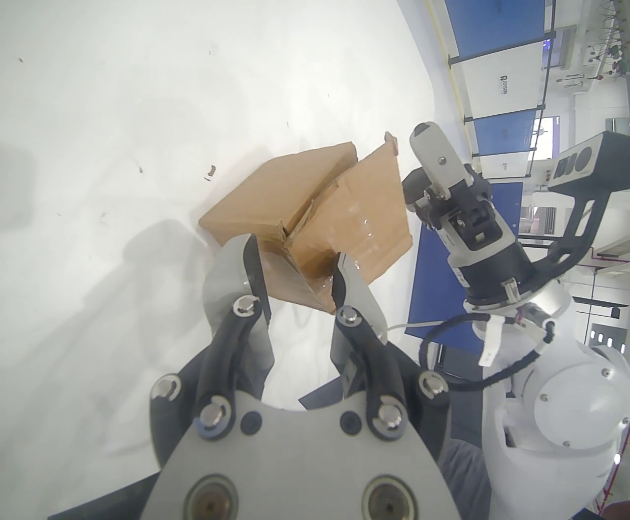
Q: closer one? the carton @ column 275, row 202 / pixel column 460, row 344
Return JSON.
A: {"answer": "carton @ column 275, row 202"}
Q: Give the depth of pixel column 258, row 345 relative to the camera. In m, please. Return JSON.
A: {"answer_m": 0.090}
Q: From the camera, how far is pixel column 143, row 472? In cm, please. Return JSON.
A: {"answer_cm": 14.0}
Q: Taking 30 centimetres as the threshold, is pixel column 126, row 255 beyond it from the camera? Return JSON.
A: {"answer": false}
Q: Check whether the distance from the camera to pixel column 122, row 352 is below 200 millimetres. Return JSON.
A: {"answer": true}
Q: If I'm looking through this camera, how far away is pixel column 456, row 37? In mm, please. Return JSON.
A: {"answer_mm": 2555}
